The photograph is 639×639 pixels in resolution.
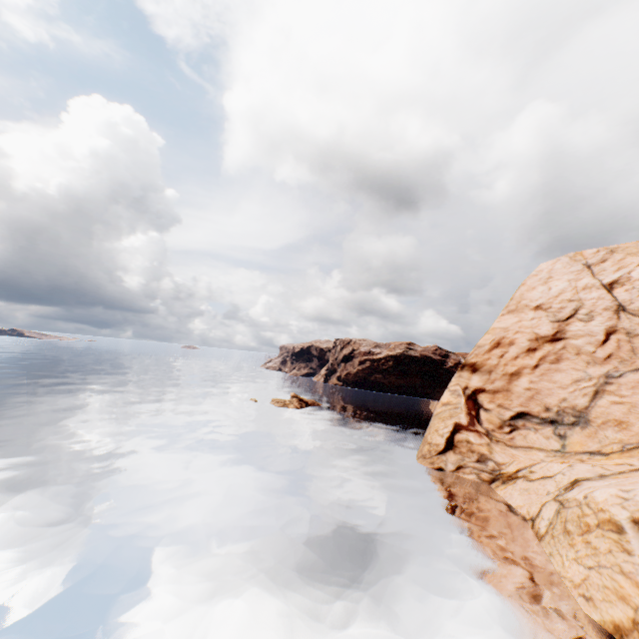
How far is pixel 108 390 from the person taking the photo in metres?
54.8

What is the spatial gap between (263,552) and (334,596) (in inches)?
170

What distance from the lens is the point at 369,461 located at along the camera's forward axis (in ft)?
105

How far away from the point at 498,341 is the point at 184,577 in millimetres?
41462

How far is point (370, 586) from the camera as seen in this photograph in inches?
580

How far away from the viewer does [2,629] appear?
10.9m

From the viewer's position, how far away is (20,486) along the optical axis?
20.4 meters

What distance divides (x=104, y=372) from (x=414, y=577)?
8259cm

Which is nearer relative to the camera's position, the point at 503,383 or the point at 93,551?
the point at 93,551

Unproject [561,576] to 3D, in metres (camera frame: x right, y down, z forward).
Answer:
(12.68, 13.47, 16.73)

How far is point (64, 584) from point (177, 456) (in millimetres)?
15320

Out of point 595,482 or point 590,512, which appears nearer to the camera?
point 590,512

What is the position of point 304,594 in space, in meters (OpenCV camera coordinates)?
(-0.67, 11.92, 13.84)

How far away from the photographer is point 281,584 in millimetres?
14297

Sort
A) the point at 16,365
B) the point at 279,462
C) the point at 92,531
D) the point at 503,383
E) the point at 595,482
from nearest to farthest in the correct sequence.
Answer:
the point at 92,531
the point at 595,482
the point at 279,462
the point at 503,383
the point at 16,365

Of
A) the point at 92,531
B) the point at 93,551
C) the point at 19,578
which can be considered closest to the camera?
the point at 19,578

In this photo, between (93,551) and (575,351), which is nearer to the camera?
(93,551)

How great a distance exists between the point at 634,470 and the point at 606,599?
490 inches

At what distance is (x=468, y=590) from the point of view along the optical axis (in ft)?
49.6

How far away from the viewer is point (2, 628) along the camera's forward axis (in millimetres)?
10930

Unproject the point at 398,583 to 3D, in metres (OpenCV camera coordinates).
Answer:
(3.76, 12.51, 15.13)

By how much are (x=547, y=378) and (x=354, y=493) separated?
27.0 m

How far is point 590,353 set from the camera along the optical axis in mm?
35188
